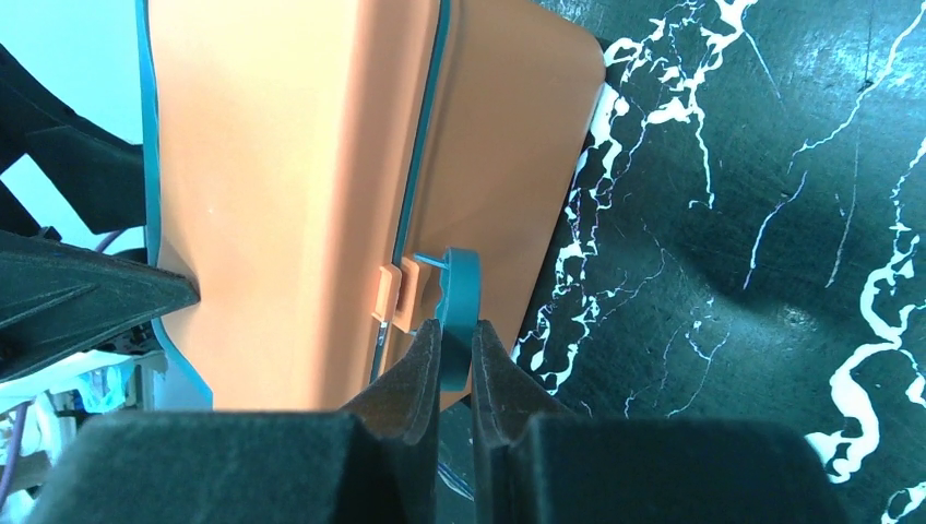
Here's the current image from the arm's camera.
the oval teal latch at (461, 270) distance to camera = 6 inches
